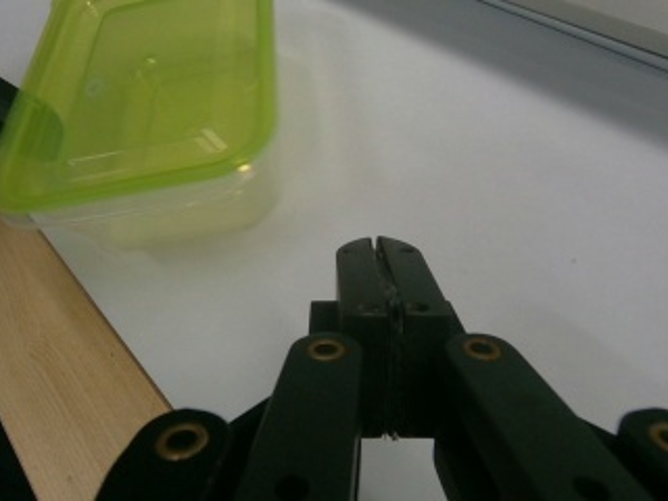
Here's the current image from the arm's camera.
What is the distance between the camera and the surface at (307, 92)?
Looking through the camera, the surface at (307, 92) is about 23.5 centimetres away.
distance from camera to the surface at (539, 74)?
Judging by eye, the surface at (539, 74) is 21.5 centimetres from the camera.
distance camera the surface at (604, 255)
Seen from the camera, the surface at (604, 255) lies at a depth of 16.6 centimetres.
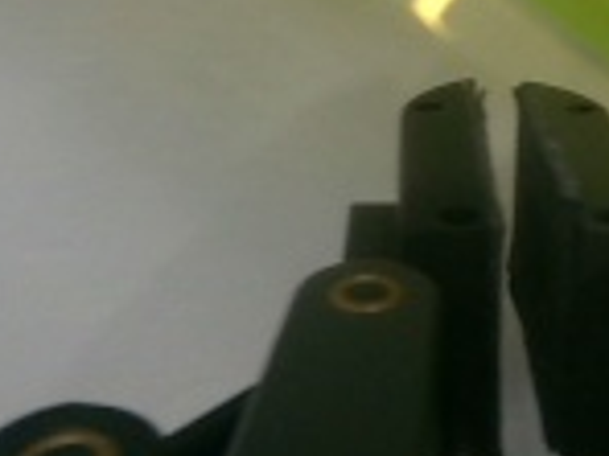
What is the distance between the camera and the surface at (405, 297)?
Looking through the camera, the surface at (405, 297) is about 7.5 centimetres away.
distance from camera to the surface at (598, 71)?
Judging by eye, the surface at (598, 71) is 12.8 centimetres from the camera.
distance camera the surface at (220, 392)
Seen from the camera, the surface at (220, 392) lies at a depth of 11.6 centimetres.
